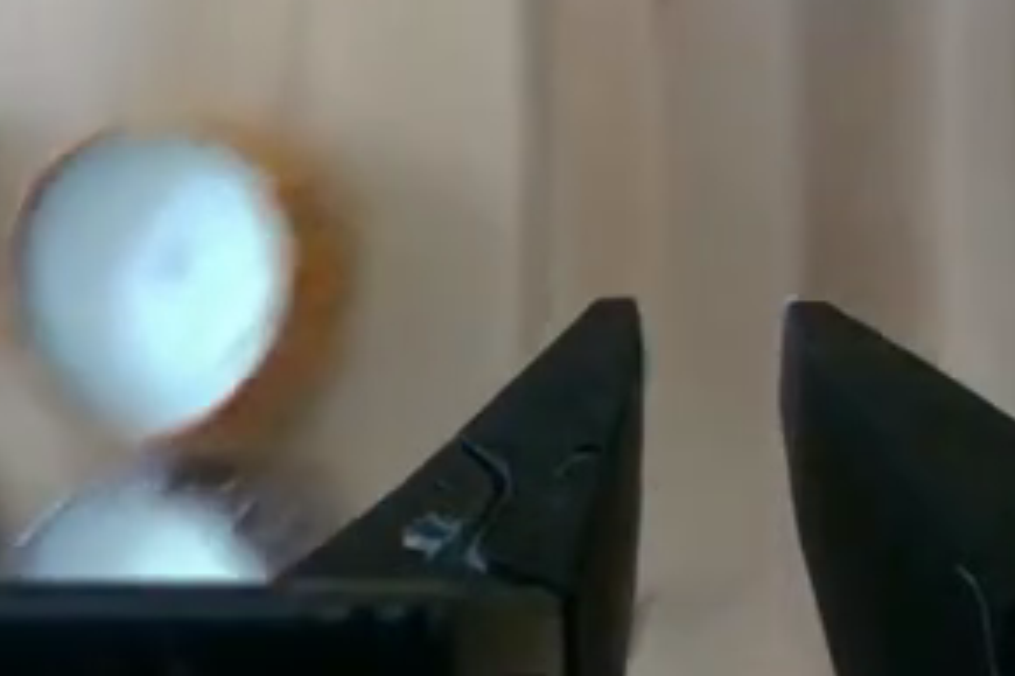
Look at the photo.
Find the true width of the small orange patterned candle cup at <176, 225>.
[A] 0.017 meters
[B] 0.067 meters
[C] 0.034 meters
B

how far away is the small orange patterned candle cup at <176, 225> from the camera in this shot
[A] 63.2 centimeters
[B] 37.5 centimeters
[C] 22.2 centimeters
C

